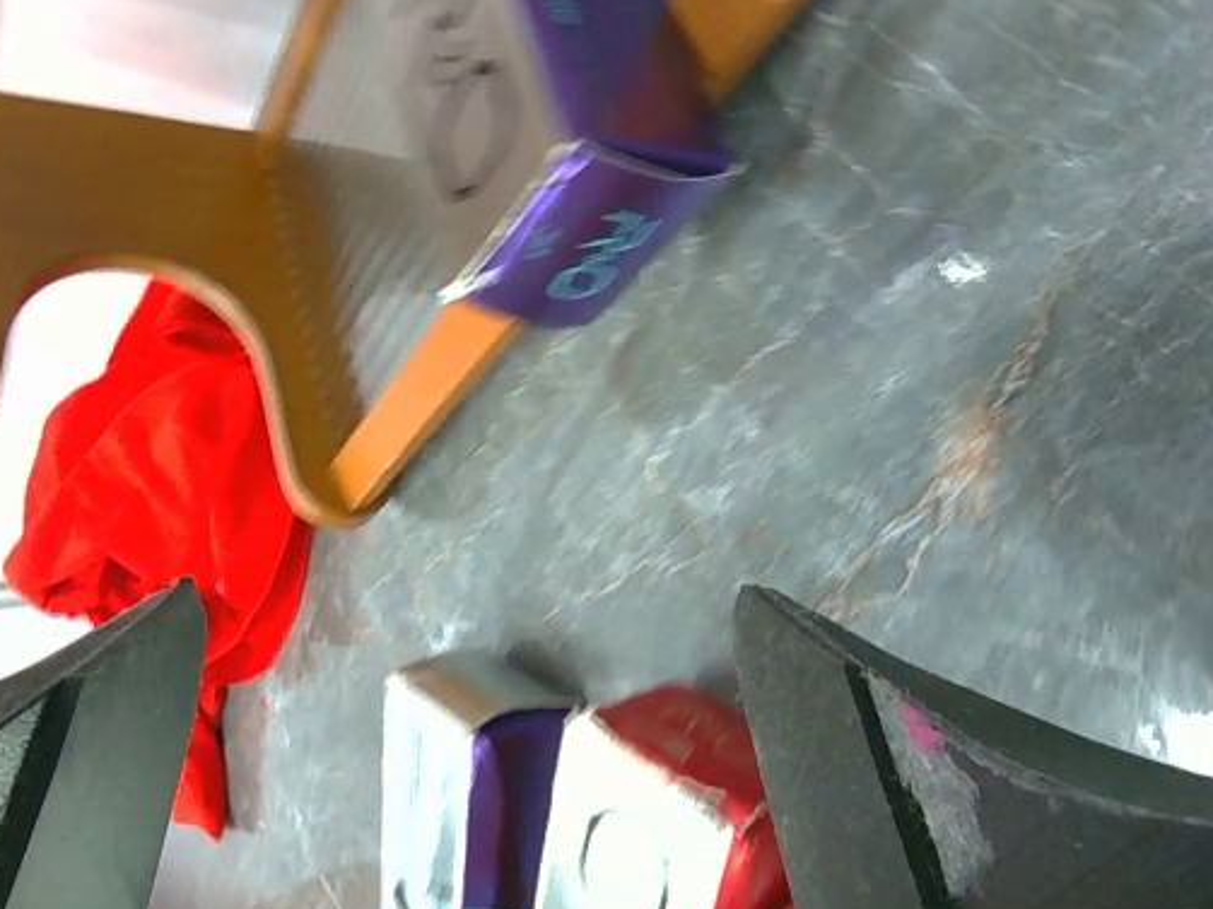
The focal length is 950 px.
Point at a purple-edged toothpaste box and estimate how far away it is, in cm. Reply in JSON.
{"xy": [567, 150], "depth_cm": 16.3}
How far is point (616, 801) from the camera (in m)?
0.200
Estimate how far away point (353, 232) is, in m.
0.372
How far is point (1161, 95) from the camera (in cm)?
14.5
